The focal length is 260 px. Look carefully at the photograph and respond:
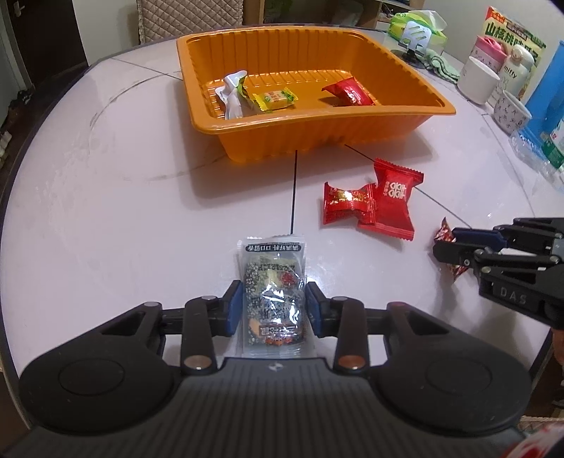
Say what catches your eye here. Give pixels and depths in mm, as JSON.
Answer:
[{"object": "tray", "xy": [318, 130], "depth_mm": 220}, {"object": "grey printed snack sachet", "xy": [273, 282], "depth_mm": 152}, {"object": "table", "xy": [106, 212], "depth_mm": 198}]

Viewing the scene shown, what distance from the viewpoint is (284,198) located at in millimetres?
222

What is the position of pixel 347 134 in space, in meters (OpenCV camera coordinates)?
(0.069, -0.087, 0.242)

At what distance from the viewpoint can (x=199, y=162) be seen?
9.18 inches

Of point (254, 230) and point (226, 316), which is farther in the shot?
point (254, 230)

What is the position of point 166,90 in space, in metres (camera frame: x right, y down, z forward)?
(-0.146, -0.176, 0.295)

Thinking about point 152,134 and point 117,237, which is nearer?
point 117,237

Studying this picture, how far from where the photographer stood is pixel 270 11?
1030 mm

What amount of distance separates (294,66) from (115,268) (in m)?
0.337

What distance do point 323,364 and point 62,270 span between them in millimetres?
220

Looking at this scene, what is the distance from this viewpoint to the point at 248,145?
210mm

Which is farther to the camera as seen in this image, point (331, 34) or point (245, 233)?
point (331, 34)

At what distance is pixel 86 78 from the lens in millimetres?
322

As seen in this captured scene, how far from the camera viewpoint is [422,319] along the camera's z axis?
78 millimetres

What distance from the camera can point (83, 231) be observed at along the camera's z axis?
0.186m

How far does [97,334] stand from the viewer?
0.204 ft

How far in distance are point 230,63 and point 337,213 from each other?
0.811ft

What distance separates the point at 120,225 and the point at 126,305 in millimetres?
69
